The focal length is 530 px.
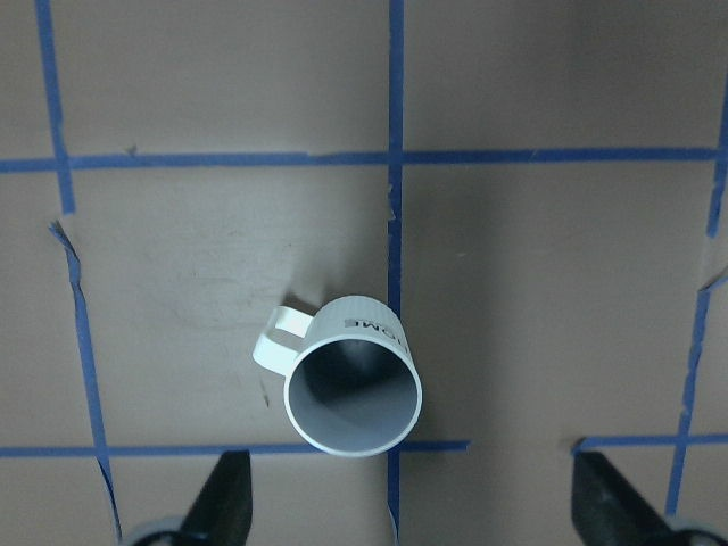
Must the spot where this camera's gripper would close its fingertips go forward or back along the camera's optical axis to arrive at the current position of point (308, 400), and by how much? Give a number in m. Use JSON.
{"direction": "forward", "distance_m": 0.200}

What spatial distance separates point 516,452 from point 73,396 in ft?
1.200

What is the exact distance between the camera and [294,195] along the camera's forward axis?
0.384 m

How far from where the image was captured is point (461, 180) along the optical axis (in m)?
0.384

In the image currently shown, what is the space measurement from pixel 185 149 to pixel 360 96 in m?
0.129

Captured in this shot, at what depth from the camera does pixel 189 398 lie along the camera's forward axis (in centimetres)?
42.4

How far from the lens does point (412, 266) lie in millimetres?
400

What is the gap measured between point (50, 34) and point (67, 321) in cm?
20.6

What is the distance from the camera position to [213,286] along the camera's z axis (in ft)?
1.314

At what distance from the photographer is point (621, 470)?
1.471 ft

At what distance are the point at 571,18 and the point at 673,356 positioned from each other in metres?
0.271

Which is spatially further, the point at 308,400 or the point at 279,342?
the point at 279,342

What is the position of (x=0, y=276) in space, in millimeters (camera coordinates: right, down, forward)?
(-278, 4, 395)

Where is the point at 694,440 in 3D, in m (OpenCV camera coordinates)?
(0.274, 0.142, 0.441)

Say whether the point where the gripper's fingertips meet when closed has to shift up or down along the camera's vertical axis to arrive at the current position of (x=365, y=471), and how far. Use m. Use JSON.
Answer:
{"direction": "down", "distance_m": 0.110}

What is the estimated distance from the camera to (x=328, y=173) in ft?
1.249

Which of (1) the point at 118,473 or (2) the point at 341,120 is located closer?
(2) the point at 341,120

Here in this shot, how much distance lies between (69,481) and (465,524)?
0.340 meters

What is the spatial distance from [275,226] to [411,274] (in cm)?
10.8

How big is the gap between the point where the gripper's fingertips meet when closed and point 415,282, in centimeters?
24.9

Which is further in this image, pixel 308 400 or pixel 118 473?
pixel 118 473

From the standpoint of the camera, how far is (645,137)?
0.378 m

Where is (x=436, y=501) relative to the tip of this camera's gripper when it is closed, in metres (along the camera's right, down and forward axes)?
(0.046, 0.139, 0.292)

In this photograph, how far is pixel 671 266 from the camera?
0.402 metres

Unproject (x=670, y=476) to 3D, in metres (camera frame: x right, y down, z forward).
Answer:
(0.259, 0.175, 0.450)
